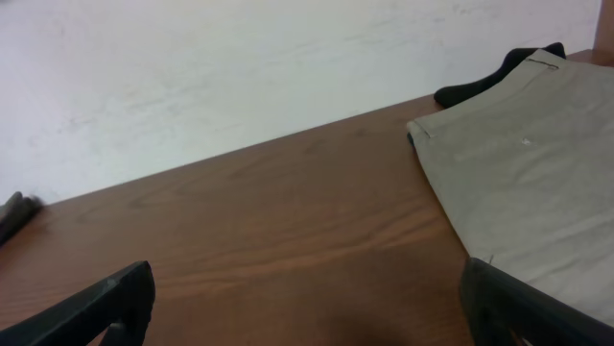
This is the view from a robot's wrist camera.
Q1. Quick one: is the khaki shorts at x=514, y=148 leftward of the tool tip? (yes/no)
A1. no

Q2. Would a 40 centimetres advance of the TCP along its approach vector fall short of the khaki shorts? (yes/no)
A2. no

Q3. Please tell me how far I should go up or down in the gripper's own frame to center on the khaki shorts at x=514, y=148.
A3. down 4.1 centimetres

